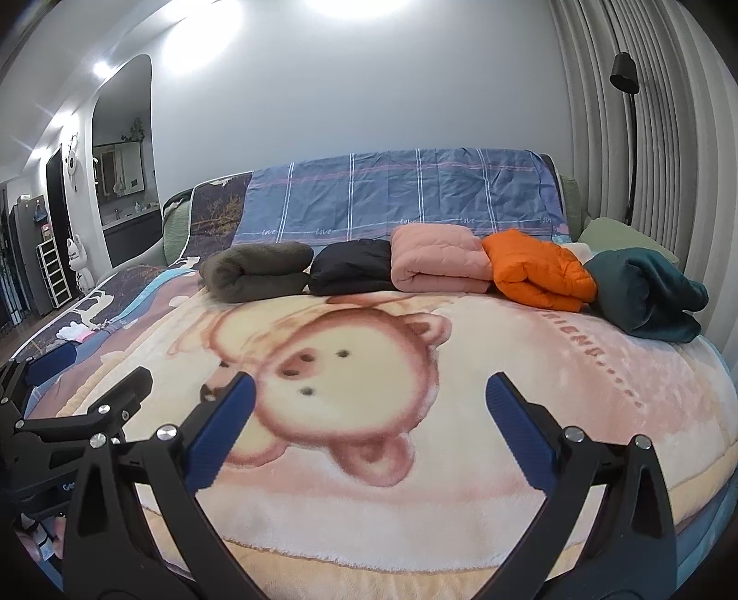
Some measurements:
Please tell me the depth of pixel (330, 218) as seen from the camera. 121.6 centimetres
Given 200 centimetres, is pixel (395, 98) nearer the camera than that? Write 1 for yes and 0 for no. 1
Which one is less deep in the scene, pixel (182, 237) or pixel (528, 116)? Pixel (528, 116)
